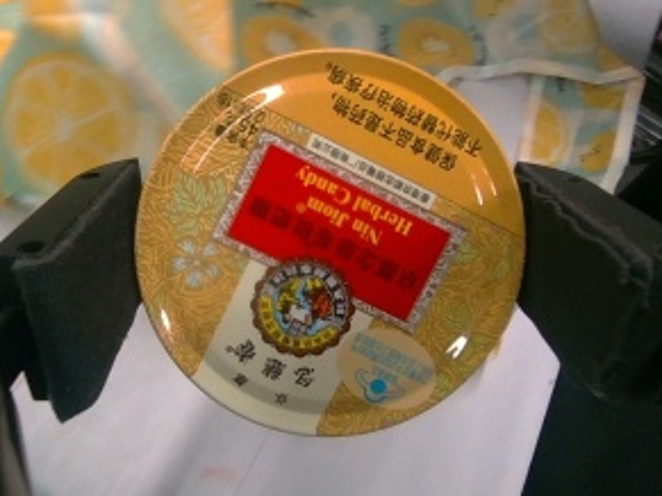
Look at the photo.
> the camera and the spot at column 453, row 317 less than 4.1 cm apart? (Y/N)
N
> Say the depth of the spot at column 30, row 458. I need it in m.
0.172 m
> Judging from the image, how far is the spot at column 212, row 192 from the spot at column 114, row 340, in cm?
3.0 cm
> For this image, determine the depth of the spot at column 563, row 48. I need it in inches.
11.2 in
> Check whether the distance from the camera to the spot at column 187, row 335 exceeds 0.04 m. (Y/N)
Y
